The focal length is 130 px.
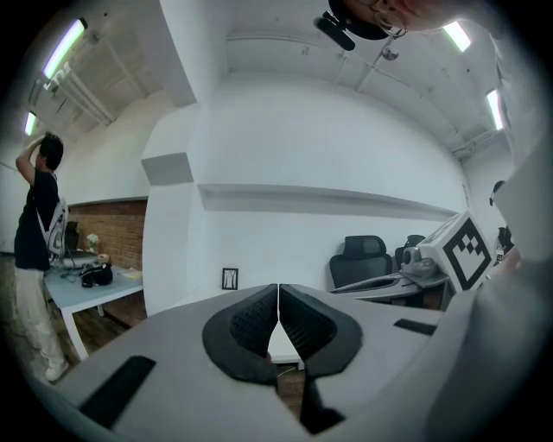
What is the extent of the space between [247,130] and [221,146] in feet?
0.785

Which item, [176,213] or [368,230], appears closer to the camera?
[176,213]

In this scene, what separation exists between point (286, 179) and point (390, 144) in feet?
4.365

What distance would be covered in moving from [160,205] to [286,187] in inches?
35.50

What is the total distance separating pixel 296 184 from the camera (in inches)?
33.52

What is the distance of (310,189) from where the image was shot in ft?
2.975

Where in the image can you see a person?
(34, 225)

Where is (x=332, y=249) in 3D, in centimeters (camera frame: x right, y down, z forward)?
(42.6, 22.7, 96.6)

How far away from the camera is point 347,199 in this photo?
1048 millimetres

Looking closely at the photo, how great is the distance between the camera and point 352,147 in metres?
0.967

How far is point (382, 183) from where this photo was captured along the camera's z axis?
3.078 feet

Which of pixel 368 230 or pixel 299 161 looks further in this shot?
pixel 368 230

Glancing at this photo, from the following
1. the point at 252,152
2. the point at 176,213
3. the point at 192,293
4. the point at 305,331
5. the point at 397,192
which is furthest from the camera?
the point at 397,192

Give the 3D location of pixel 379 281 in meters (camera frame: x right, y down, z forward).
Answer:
(0.140, 0.085, 0.143)

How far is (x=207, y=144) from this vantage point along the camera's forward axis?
0.849 meters

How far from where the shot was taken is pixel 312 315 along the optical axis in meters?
0.064

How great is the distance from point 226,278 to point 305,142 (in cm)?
117.7

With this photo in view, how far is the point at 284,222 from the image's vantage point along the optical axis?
0.971 metres
